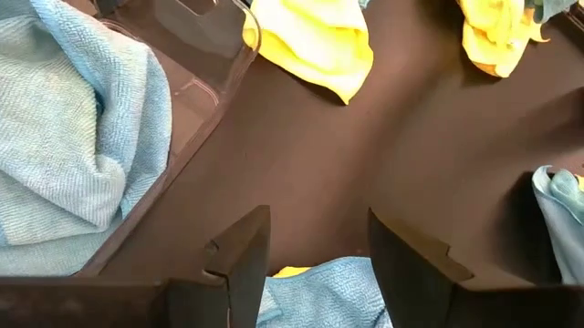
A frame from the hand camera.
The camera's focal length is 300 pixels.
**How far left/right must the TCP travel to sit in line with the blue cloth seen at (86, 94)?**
Left: 14.6 cm.

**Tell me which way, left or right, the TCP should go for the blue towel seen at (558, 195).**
Right.

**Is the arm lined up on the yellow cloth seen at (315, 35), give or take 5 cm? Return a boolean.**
False

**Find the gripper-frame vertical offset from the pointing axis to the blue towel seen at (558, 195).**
Down: 10.9 cm.

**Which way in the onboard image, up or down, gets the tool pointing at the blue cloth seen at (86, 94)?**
Up.

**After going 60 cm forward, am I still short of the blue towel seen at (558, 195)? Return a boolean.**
False

